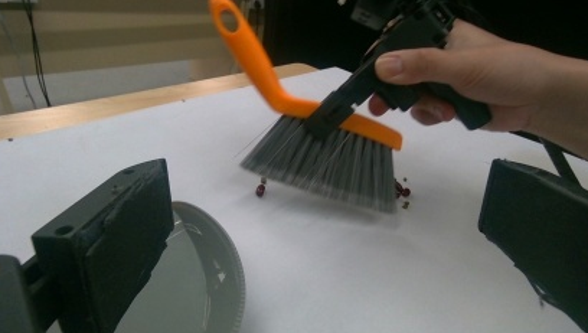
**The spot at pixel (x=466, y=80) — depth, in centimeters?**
Roughly 22.0 cm.

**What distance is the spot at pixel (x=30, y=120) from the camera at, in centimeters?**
Roughly 37.2 cm.

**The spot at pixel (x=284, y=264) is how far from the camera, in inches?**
Roughly 9.4 in.

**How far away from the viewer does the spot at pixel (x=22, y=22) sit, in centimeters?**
Roughly 113.7 cm.

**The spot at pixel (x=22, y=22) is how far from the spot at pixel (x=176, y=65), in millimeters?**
Roughly 634 mm.

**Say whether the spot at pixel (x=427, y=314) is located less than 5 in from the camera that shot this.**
No.

